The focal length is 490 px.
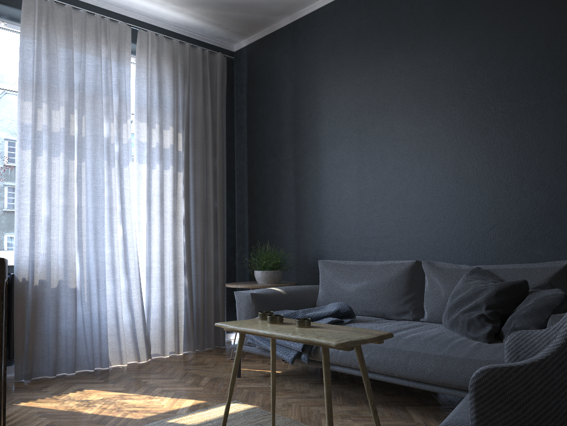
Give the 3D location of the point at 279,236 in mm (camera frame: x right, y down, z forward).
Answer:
(-38, 139, 4498)

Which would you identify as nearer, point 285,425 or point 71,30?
point 285,425

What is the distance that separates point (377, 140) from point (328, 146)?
19.7 inches

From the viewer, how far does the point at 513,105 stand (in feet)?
9.80

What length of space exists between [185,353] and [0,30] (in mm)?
2981

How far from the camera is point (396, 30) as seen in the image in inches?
143

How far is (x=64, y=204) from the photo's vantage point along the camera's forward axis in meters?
3.67

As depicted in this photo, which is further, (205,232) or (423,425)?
(205,232)

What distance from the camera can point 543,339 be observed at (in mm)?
1607

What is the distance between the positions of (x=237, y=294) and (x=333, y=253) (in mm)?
946

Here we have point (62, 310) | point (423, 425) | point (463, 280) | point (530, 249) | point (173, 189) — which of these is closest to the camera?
point (423, 425)

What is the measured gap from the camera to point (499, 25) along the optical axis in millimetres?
3064

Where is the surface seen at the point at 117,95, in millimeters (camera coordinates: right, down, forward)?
(-1356, -1022, 4015)

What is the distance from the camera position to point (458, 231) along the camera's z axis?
3220mm

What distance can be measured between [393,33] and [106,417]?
10.4 ft

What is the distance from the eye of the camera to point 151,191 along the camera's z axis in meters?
4.12

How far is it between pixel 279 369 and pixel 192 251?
4.47ft

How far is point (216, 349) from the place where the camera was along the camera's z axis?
4.44 metres

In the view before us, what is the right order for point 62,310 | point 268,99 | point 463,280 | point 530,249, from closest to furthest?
point 463,280 → point 530,249 → point 62,310 → point 268,99

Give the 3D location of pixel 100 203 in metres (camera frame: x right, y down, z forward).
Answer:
(-1.42, -0.14, 3.80)

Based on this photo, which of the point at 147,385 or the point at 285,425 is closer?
the point at 285,425

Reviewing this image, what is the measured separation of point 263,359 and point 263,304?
78cm

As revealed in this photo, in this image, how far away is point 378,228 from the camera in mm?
3691
